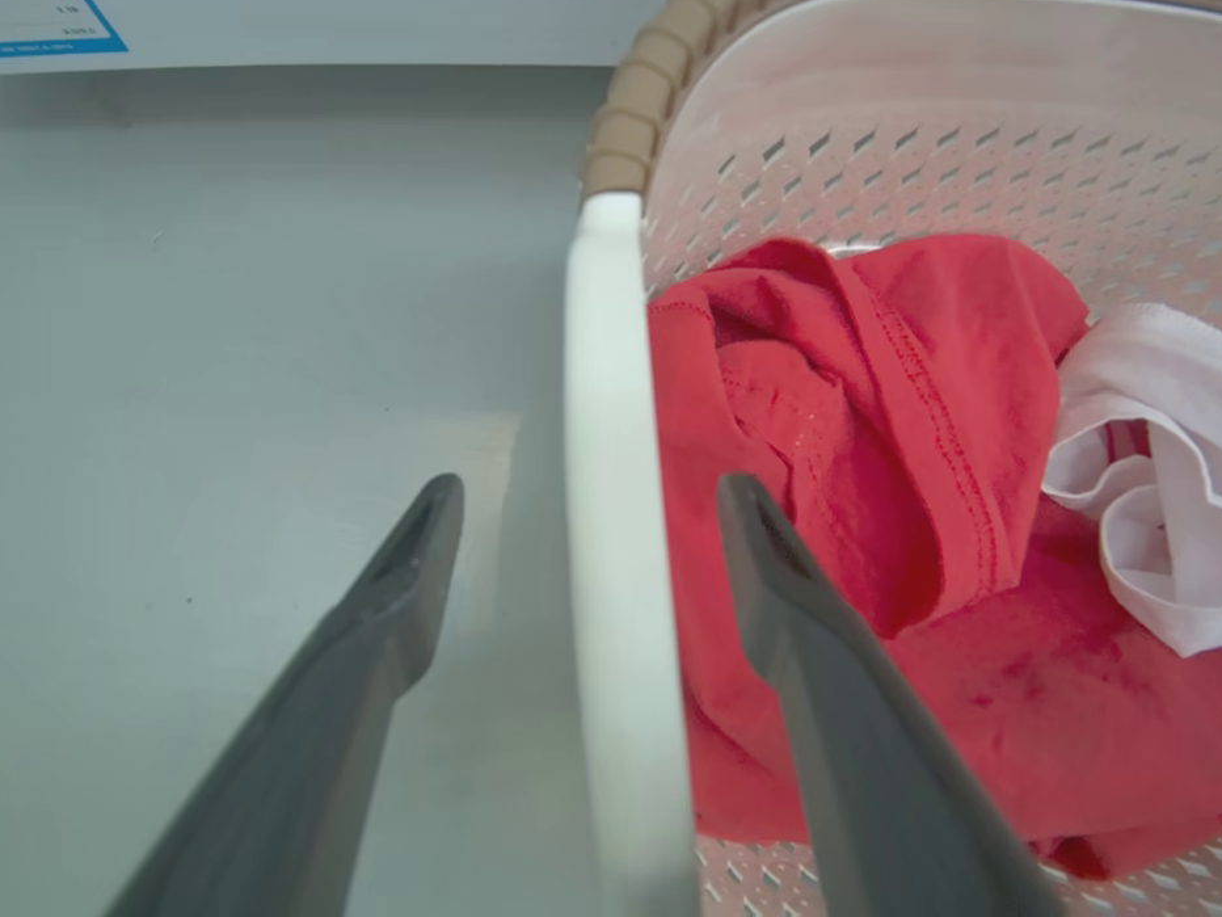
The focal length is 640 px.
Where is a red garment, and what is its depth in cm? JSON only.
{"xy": [856, 374], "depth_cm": 16.9}
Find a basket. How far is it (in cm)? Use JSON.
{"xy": [1159, 121], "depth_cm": 16.2}
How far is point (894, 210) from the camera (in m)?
0.188
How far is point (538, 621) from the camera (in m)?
0.232
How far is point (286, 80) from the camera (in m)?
0.251
